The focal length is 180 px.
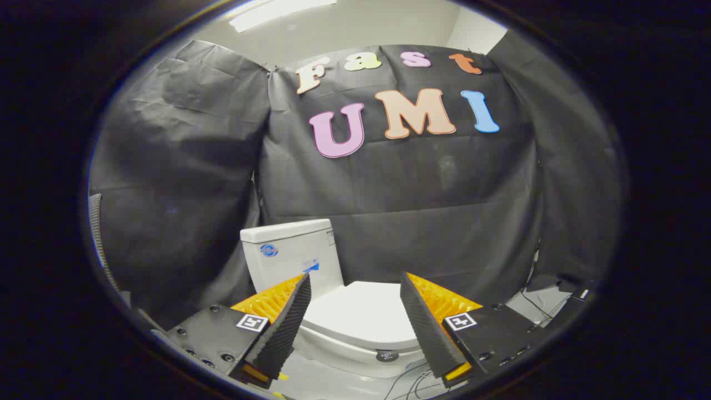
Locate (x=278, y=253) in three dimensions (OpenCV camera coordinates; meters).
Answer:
(-0.245, 0.160, 0.496)

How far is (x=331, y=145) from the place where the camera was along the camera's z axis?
0.854 m

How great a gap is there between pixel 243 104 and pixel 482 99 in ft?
4.234

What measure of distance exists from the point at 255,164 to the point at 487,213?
1.244m

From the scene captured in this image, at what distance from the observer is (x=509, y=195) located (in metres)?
0.656

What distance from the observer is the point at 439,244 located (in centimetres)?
76.1

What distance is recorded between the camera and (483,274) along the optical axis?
2.242 ft

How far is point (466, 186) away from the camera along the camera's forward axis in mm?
716

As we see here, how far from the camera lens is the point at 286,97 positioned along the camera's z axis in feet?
2.844

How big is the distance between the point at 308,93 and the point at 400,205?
905 millimetres

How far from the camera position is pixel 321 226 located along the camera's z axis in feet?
2.200

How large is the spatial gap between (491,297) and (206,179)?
4.951 feet

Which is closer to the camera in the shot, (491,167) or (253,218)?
(491,167)

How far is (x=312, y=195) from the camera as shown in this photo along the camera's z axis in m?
0.900

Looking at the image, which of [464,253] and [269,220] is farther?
[269,220]

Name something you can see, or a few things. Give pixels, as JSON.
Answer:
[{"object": "closed toilet lid", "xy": [364, 314]}]

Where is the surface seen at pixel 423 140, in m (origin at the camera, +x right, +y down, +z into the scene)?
(0.293, -0.346, 0.741)
